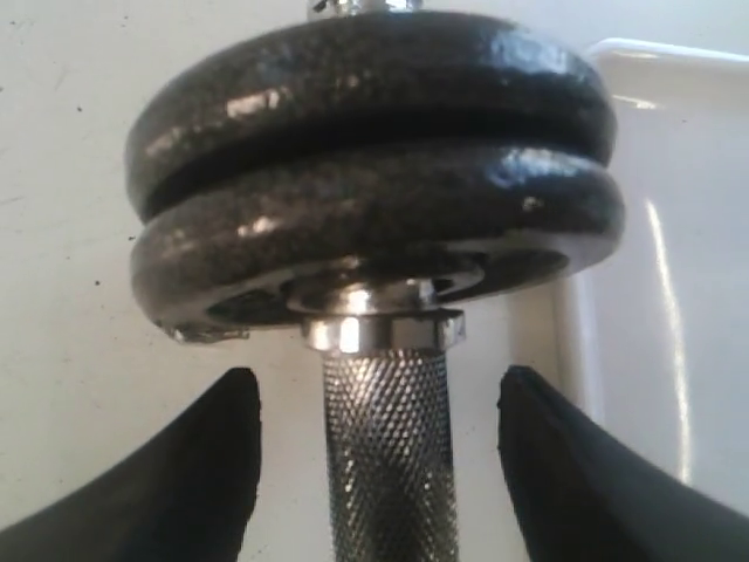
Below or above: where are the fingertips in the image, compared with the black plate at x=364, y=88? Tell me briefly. In the image, the fingertips are below the black plate at x=364, y=88.
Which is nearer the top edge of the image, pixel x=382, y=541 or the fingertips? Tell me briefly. The fingertips are closer to the top edge than pixel x=382, y=541.
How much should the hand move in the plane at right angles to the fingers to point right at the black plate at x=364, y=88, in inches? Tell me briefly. That's 0.1 inches left and 2.6 inches up.
